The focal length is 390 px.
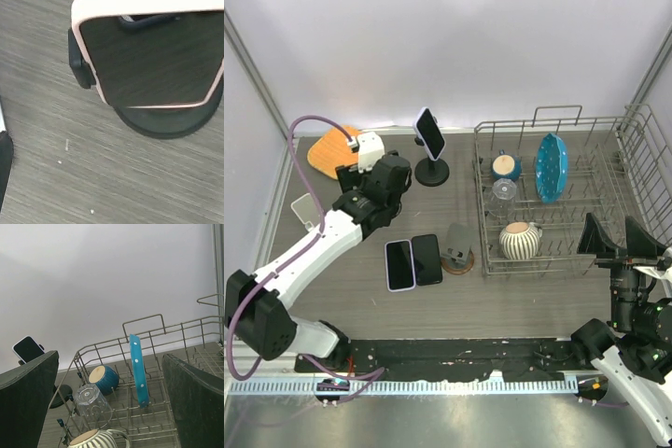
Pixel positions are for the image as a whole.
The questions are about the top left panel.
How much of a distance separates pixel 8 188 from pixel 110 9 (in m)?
0.269

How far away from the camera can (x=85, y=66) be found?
0.665 feet

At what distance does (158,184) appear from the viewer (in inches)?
14.26

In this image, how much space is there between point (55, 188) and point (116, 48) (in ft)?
0.721

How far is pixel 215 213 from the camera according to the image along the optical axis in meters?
0.349

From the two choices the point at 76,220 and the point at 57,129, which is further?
the point at 57,129

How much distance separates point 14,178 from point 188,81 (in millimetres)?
217

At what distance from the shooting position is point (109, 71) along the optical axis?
0.696 ft

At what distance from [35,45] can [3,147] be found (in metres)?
0.284

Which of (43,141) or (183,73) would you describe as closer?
(183,73)

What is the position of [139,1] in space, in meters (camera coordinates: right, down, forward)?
(0.011, -0.043, 0.151)

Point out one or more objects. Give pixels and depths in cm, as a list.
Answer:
- round-based black phone stand [167, 117]: 36.2 cm

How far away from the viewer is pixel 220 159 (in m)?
0.361

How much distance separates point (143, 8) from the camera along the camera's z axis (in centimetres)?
15.1

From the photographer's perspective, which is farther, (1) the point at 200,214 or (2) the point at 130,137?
(2) the point at 130,137

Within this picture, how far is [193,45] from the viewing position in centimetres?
18.3

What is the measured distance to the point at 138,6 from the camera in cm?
15.1

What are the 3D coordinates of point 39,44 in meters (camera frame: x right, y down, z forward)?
(-0.076, -0.071, 0.414)
